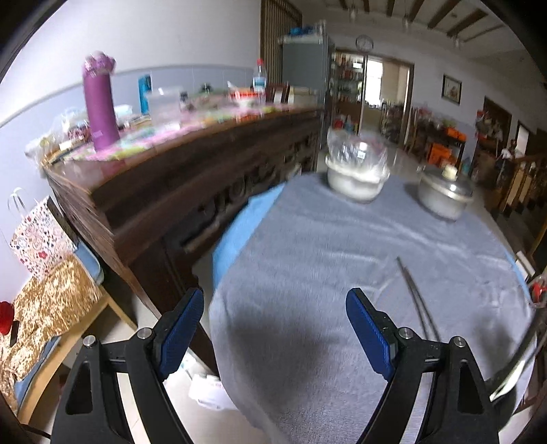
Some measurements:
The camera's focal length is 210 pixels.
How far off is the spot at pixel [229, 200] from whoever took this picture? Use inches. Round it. 17
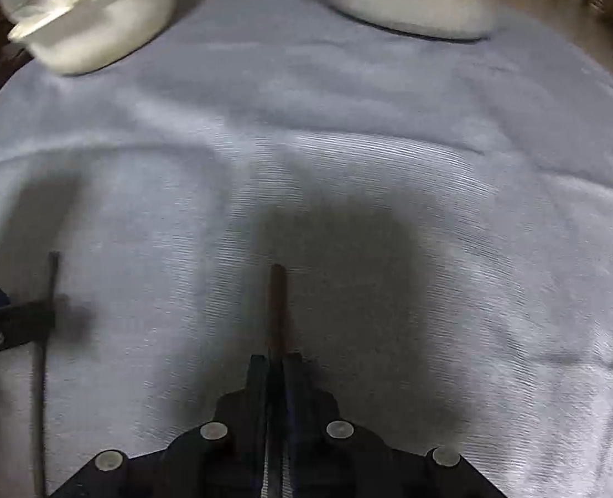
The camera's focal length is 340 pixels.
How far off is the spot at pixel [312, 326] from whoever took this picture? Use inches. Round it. 5
